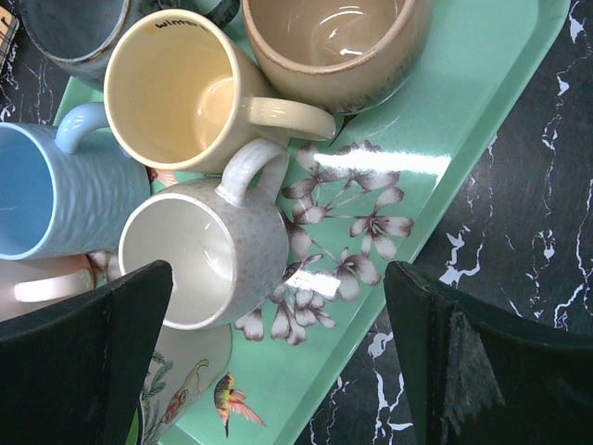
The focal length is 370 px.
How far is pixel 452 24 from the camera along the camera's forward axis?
23.4 centimetres

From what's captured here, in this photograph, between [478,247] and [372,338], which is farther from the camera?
[372,338]

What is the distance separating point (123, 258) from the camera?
214 millimetres

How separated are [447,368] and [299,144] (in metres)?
0.20

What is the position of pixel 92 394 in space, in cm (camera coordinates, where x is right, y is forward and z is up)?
(-5.0, 8.8, -4.1)

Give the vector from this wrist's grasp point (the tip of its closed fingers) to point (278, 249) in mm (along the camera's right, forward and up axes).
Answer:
(-4, 79, 2)

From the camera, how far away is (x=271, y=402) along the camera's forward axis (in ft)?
0.97

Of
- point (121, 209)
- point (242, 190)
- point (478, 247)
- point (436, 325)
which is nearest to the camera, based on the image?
point (436, 325)

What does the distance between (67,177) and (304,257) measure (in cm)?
16.7

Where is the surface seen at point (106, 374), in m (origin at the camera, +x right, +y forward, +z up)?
(-0.050, 0.095, -0.039)

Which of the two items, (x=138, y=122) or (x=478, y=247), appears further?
(x=478, y=247)

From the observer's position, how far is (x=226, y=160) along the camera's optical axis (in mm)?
202

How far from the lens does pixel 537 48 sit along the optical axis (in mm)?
214

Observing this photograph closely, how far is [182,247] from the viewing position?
0.26 m

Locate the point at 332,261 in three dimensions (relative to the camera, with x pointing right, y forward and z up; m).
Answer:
(0.026, 0.270, -0.027)

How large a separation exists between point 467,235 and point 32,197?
33.6 centimetres

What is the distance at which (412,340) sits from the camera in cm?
11.6

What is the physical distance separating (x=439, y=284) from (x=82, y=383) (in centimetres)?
10.1

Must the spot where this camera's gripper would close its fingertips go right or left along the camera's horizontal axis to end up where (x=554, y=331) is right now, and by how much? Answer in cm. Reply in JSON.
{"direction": "right", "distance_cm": 6.3}

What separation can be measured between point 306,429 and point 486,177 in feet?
0.78

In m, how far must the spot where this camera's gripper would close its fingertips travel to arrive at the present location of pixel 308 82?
0.09

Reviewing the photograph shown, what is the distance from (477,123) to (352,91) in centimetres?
10.1

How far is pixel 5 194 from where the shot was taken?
271 mm

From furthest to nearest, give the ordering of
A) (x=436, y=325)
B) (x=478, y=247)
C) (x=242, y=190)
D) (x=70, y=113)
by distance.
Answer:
(x=478, y=247)
(x=70, y=113)
(x=242, y=190)
(x=436, y=325)

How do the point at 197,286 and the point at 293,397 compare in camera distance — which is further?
the point at 293,397

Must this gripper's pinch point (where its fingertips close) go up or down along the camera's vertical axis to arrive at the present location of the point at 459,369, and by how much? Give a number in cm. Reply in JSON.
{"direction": "down", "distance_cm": 1.7}

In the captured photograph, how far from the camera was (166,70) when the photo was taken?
0.730ft
